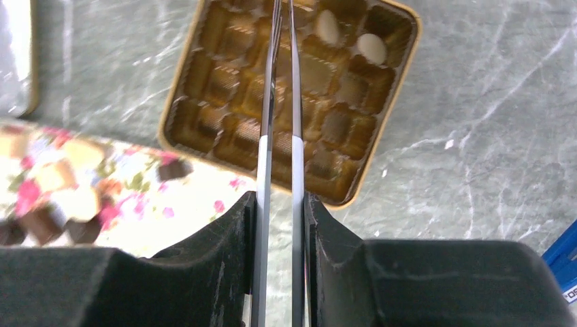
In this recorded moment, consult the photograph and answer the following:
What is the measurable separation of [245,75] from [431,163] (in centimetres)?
21.4

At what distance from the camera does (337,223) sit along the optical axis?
0.100 metres

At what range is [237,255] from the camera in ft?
0.287

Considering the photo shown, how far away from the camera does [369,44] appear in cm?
25.6

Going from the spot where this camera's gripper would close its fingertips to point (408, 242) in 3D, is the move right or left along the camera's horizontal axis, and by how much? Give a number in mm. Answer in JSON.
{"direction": "right", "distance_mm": 19}

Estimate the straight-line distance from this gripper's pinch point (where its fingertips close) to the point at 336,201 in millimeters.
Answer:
126

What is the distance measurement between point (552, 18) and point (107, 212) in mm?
506

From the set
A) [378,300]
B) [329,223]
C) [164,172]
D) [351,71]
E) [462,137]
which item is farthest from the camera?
[462,137]

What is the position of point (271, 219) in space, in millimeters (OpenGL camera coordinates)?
(-25, -62, -320)

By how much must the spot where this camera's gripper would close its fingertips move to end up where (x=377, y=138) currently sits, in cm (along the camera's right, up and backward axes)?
(7.8, 3.9, -10.6)

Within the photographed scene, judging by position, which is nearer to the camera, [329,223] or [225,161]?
[329,223]

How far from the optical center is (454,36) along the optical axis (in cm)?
30.1

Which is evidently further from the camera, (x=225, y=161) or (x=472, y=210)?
(x=472, y=210)

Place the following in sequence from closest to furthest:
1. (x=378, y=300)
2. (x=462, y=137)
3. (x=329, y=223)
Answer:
(x=378, y=300)
(x=329, y=223)
(x=462, y=137)

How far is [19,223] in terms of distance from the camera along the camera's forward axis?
1.007ft

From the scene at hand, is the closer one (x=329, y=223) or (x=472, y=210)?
(x=329, y=223)

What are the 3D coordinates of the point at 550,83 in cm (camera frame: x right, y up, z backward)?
(27.2, 8.3, -30.9)

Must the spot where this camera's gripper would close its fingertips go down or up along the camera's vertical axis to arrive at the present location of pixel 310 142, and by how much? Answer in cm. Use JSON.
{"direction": "up", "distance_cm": 3.7}

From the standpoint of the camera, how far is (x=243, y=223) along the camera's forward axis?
10.4 cm

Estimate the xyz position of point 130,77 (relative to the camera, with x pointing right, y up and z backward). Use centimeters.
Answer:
(-16.6, 8.6, -29.9)

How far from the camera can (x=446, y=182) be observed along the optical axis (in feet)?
1.048

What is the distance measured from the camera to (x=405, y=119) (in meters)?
0.310

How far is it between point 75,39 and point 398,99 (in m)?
0.334

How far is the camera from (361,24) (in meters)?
0.259

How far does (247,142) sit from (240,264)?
0.208 meters

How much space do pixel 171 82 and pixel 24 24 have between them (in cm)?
14.9

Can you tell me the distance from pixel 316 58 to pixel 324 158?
0.095 meters
